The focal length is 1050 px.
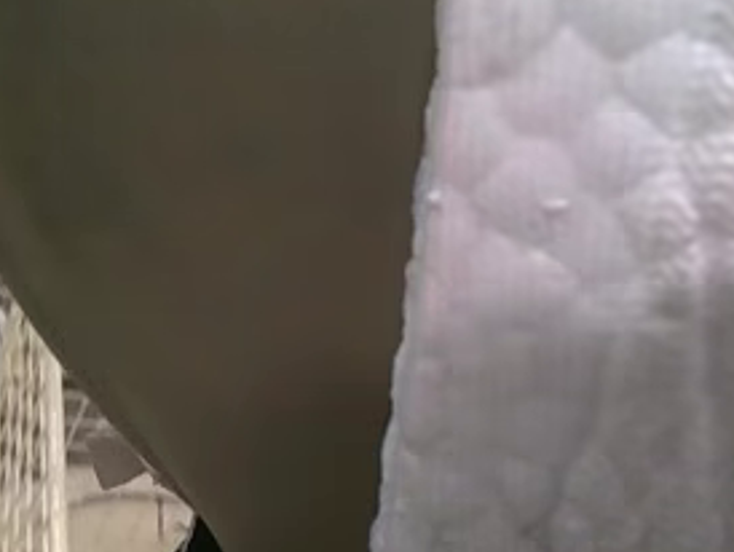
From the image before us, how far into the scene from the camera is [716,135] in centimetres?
6.0

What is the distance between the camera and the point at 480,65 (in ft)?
0.20

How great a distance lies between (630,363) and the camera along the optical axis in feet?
0.19

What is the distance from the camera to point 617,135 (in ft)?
0.20

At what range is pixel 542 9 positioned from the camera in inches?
2.38

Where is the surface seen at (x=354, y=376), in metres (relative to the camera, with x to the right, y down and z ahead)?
(-0.001, 0.006, 0.061)

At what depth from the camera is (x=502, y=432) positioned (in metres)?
0.06

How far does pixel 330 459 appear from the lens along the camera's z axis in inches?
2.39

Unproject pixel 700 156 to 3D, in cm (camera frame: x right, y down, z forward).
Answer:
(1.9, -0.7, 6.0)

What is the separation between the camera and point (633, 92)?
6.0 cm

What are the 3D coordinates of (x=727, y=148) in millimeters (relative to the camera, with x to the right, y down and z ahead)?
(21, -7, 60)

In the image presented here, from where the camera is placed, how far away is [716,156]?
0.06 meters
